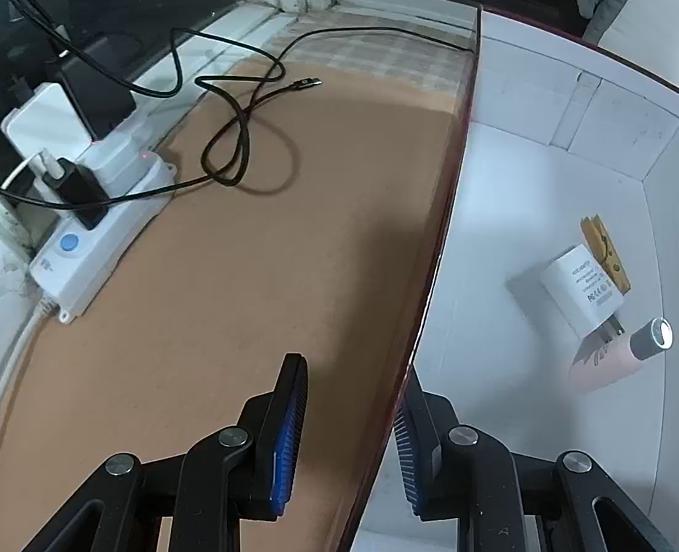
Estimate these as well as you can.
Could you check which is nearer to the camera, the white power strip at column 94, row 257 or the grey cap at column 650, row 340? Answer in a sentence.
Of the white power strip at column 94, row 257 and the grey cap at column 650, row 340, the camera is closer to the grey cap.

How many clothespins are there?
One clothespin

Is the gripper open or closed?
Open

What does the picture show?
A black gripper is over the edge between a brown surface with a power strip and black cables and a white box holding a clothespin, a white charger and a pink bottle.

